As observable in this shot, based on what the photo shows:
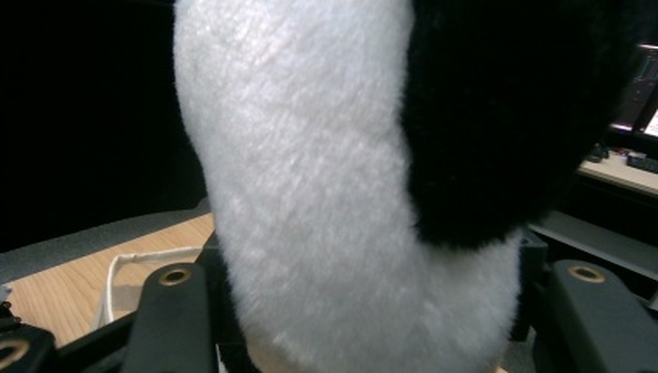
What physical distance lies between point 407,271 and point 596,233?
7.174 feet

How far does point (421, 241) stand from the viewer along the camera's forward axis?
0.061m

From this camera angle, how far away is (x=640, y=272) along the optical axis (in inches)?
61.54

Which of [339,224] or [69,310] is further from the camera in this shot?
[69,310]

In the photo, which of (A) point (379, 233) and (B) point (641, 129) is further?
(B) point (641, 129)

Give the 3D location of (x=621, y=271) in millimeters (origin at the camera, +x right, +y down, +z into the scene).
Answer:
(1455, 422, 1662)

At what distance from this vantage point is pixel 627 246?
1677mm

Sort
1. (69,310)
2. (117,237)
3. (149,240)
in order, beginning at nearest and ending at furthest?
1. (69,310)
2. (149,240)
3. (117,237)

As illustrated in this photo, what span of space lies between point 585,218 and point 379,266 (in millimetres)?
2197

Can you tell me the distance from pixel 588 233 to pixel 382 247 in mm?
2164

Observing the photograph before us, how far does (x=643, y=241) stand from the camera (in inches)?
65.61

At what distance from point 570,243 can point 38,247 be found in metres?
2.500

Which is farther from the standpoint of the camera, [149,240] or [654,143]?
[654,143]

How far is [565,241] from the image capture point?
1.719 m

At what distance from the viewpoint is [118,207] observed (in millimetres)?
1597

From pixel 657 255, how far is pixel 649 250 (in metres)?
0.032

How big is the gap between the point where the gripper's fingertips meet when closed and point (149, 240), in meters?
0.625

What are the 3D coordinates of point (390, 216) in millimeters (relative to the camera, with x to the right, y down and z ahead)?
(11, 5, 60)

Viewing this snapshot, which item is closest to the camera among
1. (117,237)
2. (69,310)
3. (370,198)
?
(370,198)

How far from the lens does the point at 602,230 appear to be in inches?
69.13

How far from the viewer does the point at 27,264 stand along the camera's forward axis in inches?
52.95

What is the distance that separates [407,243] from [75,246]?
6.080 ft

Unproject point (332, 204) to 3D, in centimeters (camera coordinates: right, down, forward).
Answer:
(0.1, 0.3, 6.0)

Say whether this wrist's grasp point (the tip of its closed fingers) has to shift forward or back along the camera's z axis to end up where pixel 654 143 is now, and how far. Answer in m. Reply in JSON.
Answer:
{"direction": "forward", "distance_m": 1.604}

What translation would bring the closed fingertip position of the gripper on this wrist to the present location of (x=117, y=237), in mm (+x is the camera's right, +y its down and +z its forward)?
(-1019, 237, 1492)

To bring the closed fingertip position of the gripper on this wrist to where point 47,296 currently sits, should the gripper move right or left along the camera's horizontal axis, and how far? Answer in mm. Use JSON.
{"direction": "left", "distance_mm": 413}

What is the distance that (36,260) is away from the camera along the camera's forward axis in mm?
1376
